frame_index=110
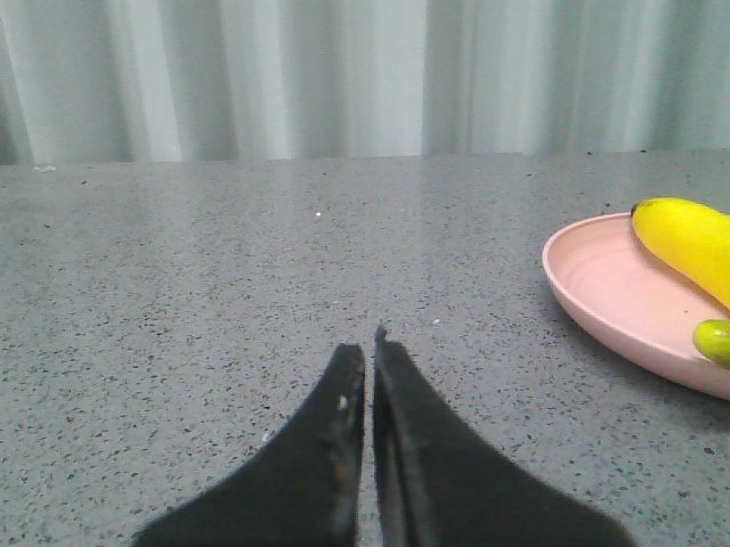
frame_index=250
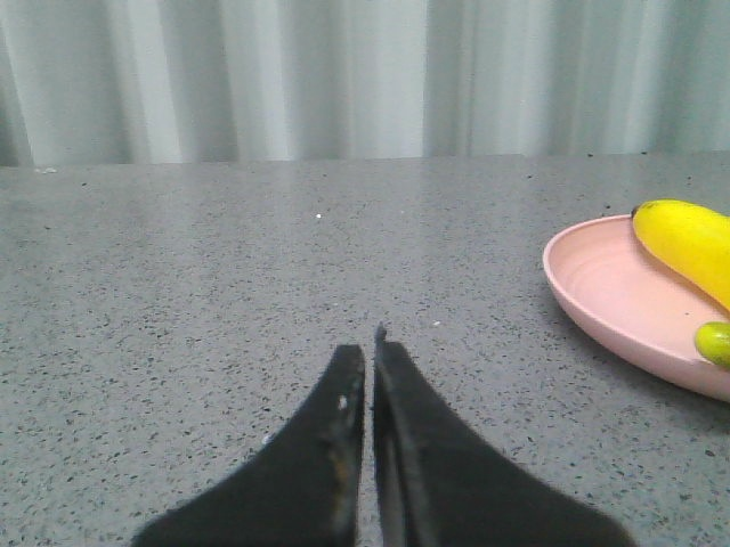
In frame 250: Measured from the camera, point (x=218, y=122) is 68.4 cm away.
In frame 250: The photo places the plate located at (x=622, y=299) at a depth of 32.5 cm.
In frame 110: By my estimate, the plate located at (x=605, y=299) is 32.4 cm from the camera.
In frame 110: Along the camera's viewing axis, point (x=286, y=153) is 67.7 cm out.
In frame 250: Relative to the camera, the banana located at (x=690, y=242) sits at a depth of 31.3 cm.
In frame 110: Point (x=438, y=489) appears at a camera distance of 6.2 cm.
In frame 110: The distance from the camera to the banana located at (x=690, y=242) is 31.2 cm.
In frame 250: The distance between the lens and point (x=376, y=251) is 41.3 cm.
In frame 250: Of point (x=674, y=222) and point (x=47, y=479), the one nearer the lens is point (x=47, y=479).
